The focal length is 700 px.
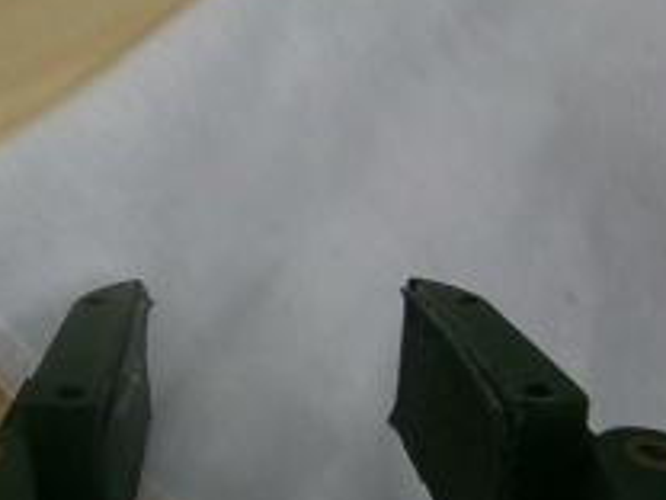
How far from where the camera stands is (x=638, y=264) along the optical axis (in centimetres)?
19.9

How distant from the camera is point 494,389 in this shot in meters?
0.078

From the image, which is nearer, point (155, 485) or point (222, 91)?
point (155, 485)

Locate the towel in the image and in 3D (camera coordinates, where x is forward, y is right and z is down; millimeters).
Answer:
(491, 100), at (212, 44, -42)

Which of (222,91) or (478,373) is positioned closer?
(478,373)

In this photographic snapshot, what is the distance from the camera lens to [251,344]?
13.1cm

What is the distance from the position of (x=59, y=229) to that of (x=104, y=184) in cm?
1.8

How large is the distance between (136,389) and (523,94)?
0.168 m

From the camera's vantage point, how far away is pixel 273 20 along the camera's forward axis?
189 millimetres

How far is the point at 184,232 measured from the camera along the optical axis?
14.1 cm

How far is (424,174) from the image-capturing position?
18.7 cm

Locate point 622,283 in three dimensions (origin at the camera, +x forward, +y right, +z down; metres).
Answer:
(0.193, 0.073, 0.009)

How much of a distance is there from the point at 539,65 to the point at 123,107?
133 mm

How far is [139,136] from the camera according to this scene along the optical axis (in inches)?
6.01

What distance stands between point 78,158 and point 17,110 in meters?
0.024

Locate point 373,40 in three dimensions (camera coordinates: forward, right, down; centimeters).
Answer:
(20.3, 1.0, -5.9)

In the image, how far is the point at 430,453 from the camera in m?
0.092
